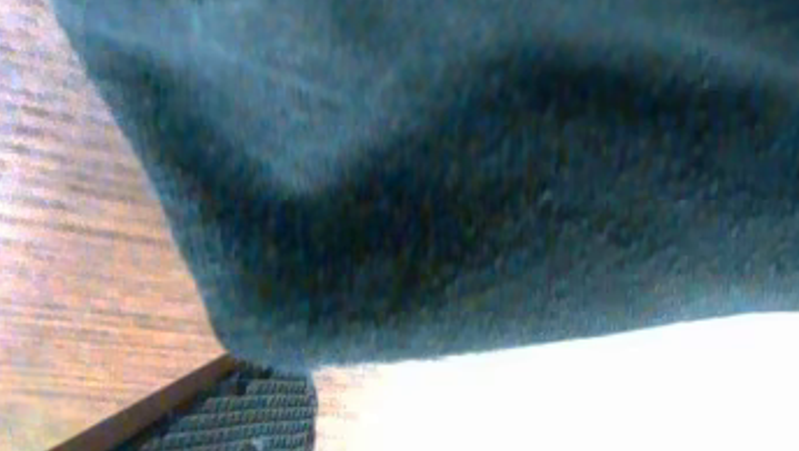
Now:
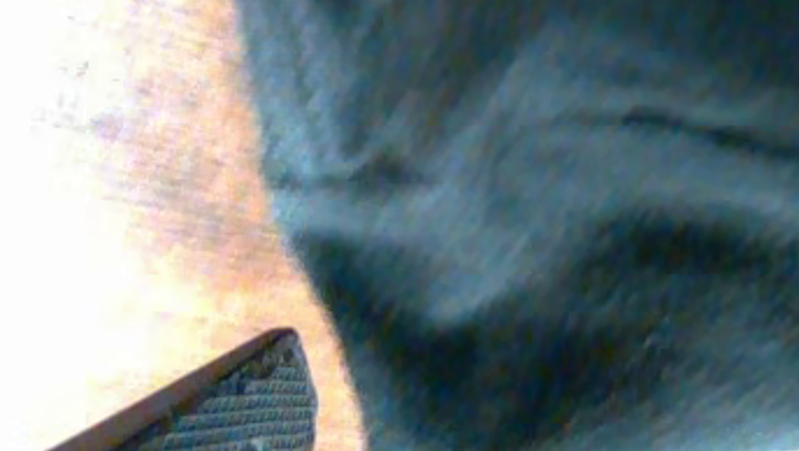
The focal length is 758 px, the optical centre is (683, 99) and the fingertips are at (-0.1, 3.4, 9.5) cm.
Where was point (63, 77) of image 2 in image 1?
out of view
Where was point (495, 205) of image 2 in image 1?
[348, 19]
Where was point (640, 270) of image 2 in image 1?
[534, 116]
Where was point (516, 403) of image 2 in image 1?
[385, 268]
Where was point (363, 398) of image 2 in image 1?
[190, 263]
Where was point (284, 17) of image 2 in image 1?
out of view
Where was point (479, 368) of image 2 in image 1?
[340, 228]
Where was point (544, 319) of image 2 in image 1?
[419, 174]
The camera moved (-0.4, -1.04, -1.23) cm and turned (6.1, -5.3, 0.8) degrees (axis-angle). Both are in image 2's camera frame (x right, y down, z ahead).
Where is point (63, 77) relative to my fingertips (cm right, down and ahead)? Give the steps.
Match in image 1: out of view, so can't triangulate
Depth by eye ≈ 8.7 cm
Right of the camera = (x - centre x) · depth / focal length = (63 - 683) · 8.7 / 758 = -7.1 cm
Down from the camera = (y - centre y) · depth / focal length = (77 - 99) · 8.7 / 758 = -0.3 cm
From the fingertips = (right, down, depth) - fingertips = (-7.1, -0.3, 8.7) - (-0.1, 3.4, 9.5) = (-7.0, -3.7, -0.8) cm
Would closing now pinch that exact spot? no
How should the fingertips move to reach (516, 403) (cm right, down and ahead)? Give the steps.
Match in image 1: (385, 268)
Lens distortion: small
Without the rotation = (385, 268) rotated by (-6.1, 5.3, -0.8) degrees = (459, 352)
Parallax in x = 459 - 516 = -57 px
Pixels from centre = 459 - 683 = -224 px
Depth = (focal length · move right - pixels from centre · move ahead) / parallax = (758 · (-0.4) - (-224) · (-1.23)) / (-57) = (-303.2 - 275.52) / (-57) = -578.72 / (-57) = 10.2 cm
Right of the camera = (x - centre x) · depth / focal length = (516 - 683) · 10.2 / 758 = -2.2 cm
Down from the camera = (y - centre y) · depth / focal length = (403 - 99) · 10.2 / 758 = 4.1 cm
From the fingertips = (right, down, depth) - fingertips = (-2.2, 4.1, 10.2) - (-0.1, 3.4, 9.5) = (-2.1, 0.7, 0.7) cm
Would closing now pinch that exact spot? maybe
